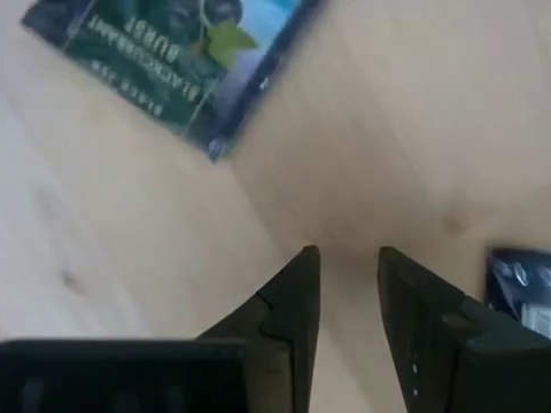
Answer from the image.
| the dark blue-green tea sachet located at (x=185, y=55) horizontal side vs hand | left |
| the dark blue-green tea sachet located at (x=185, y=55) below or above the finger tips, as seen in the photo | above |
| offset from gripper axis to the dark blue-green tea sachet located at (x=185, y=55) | left by 4.9 cm, then up by 5.9 cm |
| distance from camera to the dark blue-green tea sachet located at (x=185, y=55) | 10.6 cm |
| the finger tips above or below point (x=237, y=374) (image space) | above |
